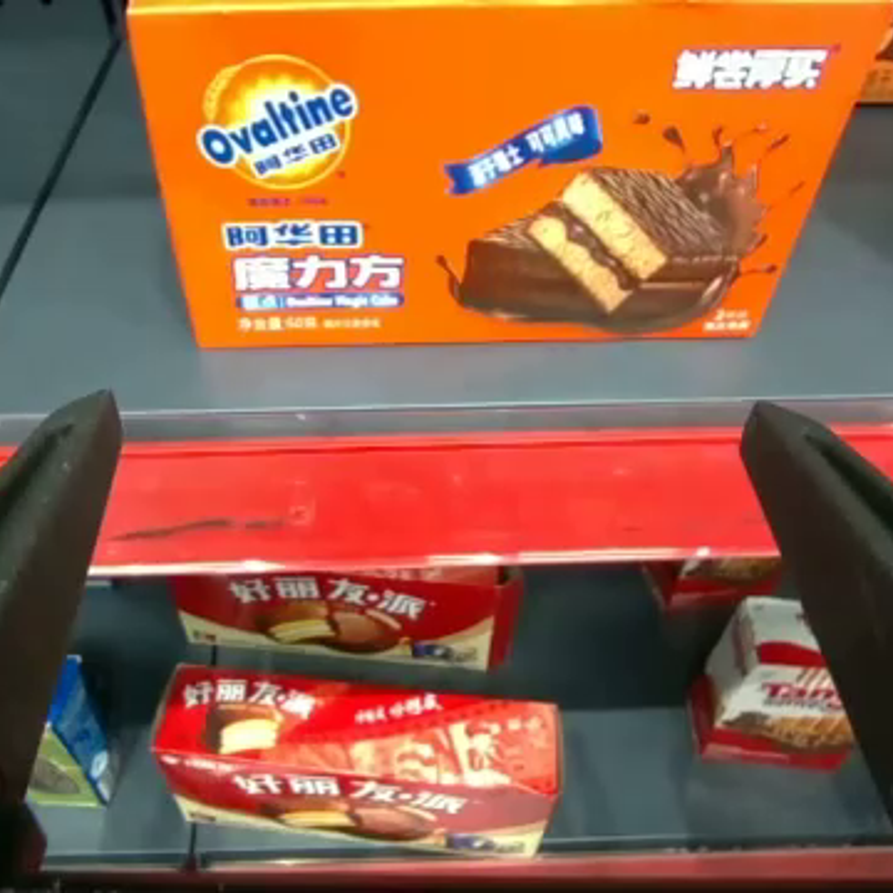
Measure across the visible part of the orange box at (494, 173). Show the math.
Real span ≈ 17.4 cm
Edges: (159, 173), (822, 173)
Span in pixels = 822 − 159 = 663 px
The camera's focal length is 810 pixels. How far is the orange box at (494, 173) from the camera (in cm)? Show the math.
Depth = focal length × real span ÷ span in pixels = 810 × 17.4 ÷ 663 = 21.3 cm
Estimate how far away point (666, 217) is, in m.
0.22
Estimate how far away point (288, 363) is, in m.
0.25
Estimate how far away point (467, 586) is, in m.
0.56
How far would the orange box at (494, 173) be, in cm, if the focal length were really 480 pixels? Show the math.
Depth = focal length × real span ÷ span in pixels = 480 × 17.4 ÷ 663 = 12.6 cm
